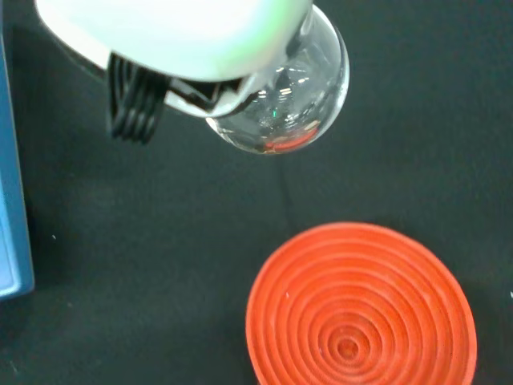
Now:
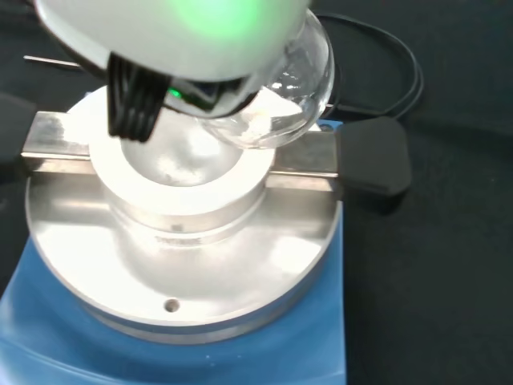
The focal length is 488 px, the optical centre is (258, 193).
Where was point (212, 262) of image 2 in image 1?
out of view
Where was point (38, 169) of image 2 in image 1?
out of view
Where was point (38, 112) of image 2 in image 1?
out of view
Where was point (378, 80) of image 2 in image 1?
out of view
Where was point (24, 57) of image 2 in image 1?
out of view
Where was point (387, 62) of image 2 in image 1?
out of view
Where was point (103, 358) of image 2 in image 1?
out of view
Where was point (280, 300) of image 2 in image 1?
out of view
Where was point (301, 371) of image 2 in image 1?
out of view
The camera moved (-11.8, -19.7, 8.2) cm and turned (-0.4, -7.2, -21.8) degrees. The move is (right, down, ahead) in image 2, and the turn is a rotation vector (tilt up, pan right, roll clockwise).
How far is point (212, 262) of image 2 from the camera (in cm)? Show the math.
Same point in image 1: out of view, so can't triangulate
Estimated depth ≈ 20.8 cm
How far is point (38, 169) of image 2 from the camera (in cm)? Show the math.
Same point in image 1: out of view, so can't triangulate
Estimated depth ≈ 21.2 cm
